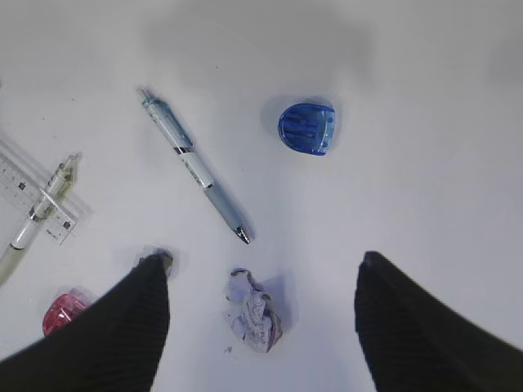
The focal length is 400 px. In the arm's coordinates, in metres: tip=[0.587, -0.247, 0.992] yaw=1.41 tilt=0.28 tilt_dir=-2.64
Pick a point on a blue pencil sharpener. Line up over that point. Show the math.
Blue pencil sharpener: pixel (306, 126)
Going straight down, the gripper lands at: (297, 161)
Gap right in the picture ≈ 0.006 m
Gap up in the picture ≈ 0.028 m
Picture right, in the arm's axes = (cos(yaw), sin(yaw)) = (cos(1.41), sin(1.41)) = (0.160, 0.987)
Picture up, in the arm's axes = (-sin(yaw), cos(yaw)) = (-0.987, 0.160)
Move = gap right · picture right + gap up · picture up = 0.006 · (0.160, 0.987) + 0.028 · (-0.987, 0.160) = (-0.027, 0.010) m
New position = tip + move = (0.587, -0.247) + (-0.027, 0.010) = (0.560, -0.237) m
Distance to move = √((-0.027)² + 0.010²) = 0.029 m
Lined up to begin with (within 0.02 m)? 0.029 ≥ 0.02, so no
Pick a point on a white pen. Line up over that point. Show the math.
White pen: pixel (155, 106)
Going straight down, the gripper lands at: (297, 161)
Gap right in the picture ≈ -0.112 m
Gap up in the picture ≈ 0.042 m
Picture right, in the arm's axes = (cos(yaw), sin(yaw)) = (cos(1.41), sin(1.41)) = (0.160, 0.987)
Picture up, in the arm's axes = (-sin(yaw), cos(yaw)) = (-0.987, 0.160)
Move = gap right · picture right + gap up · picture up = -0.112 · (0.160, 0.987) + 0.042 · (-0.987, 0.160) = (-0.059, -0.104) m
New position = tip + move = (0.587, -0.247) + (-0.059, -0.104) = (0.528, -0.351) m
Distance to move = √((-0.059)² + (-0.104)²) = 0.120 m
Lined up to begin with (within 0.02 m)? 0.120 ≥ 0.02, so no
